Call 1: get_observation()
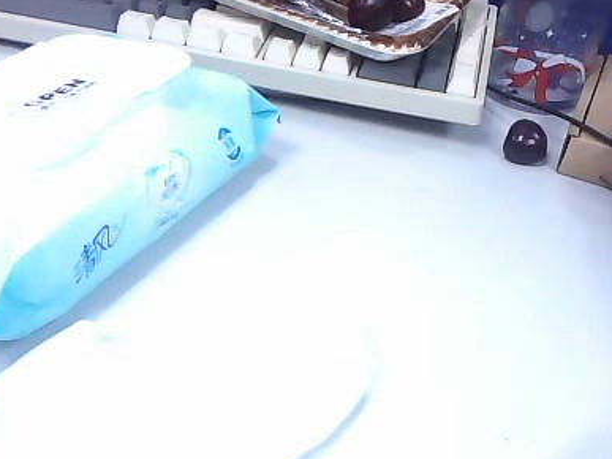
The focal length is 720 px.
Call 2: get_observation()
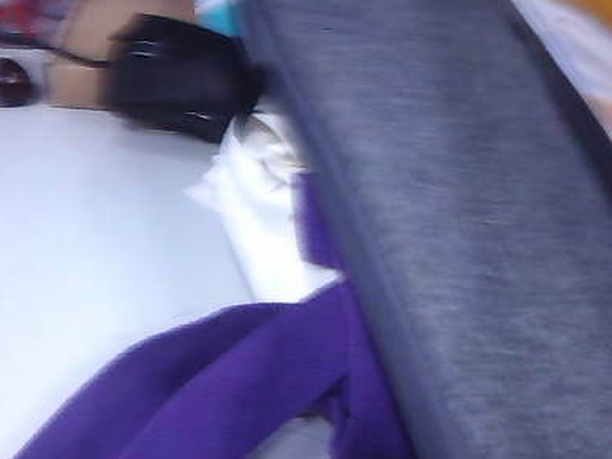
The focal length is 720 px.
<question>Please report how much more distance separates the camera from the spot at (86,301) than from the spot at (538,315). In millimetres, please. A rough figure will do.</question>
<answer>Close to 97 mm.</answer>
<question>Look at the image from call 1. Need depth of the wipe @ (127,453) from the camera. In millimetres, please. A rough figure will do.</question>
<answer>Looks like 247 mm.</answer>
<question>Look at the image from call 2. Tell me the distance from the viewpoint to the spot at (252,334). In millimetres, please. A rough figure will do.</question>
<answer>Estimated at 247 mm.</answer>
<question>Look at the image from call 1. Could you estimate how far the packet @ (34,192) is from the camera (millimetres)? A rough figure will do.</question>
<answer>287 mm, roughly.</answer>
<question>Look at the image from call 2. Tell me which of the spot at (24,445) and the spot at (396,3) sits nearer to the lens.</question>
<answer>Looks like the spot at (24,445).</answer>
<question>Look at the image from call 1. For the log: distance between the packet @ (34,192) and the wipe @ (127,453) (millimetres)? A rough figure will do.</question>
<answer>108 mm or so.</answer>
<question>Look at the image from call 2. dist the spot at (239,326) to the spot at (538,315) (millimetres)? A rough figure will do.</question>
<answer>My estimate is 109 mm.</answer>
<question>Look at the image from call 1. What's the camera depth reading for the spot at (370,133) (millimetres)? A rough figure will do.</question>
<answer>Somewhere near 477 mm.</answer>
